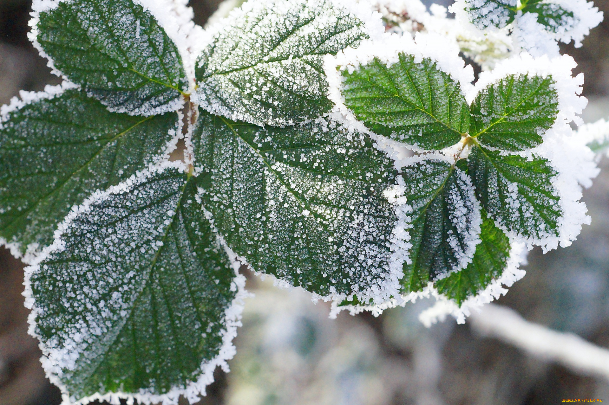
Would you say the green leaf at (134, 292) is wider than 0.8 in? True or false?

True.

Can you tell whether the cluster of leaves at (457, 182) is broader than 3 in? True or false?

False.

